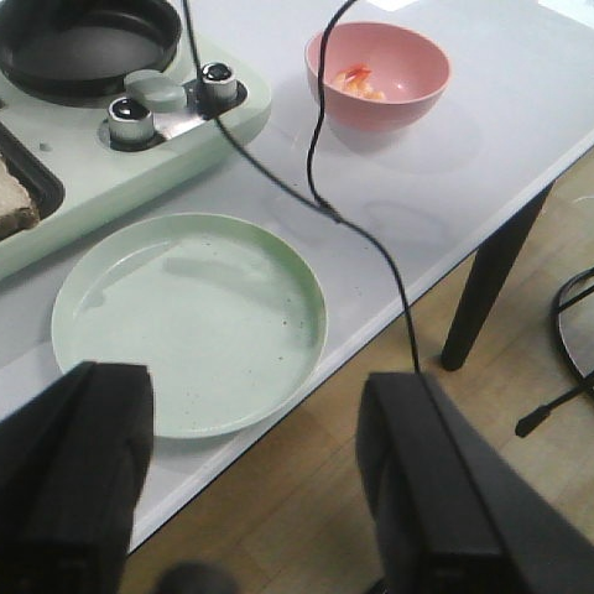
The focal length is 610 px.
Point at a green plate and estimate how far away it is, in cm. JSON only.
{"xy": [204, 300], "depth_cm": 44.3}
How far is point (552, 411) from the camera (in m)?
1.28
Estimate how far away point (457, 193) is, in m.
0.54
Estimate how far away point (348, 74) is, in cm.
60.9
